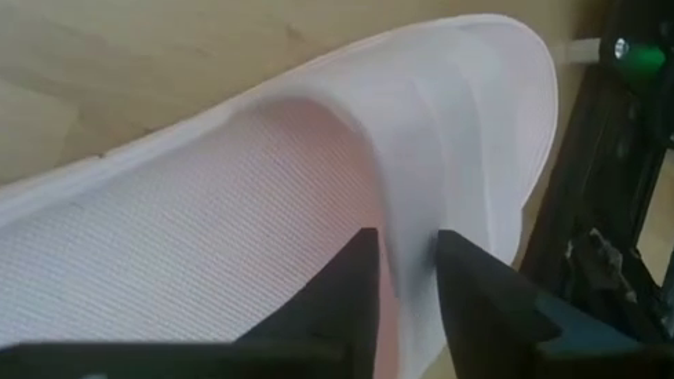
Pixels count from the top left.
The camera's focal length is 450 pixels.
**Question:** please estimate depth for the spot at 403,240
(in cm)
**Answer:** ~10.4 centimeters

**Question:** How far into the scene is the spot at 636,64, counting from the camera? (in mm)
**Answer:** ~210 millimeters

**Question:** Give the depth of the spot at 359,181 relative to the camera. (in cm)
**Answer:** ~15.3 centimeters

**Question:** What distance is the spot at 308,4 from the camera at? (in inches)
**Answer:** ~5.9 inches

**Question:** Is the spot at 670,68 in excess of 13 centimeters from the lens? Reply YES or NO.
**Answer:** YES

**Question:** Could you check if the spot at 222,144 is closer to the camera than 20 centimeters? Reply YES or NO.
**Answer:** YES

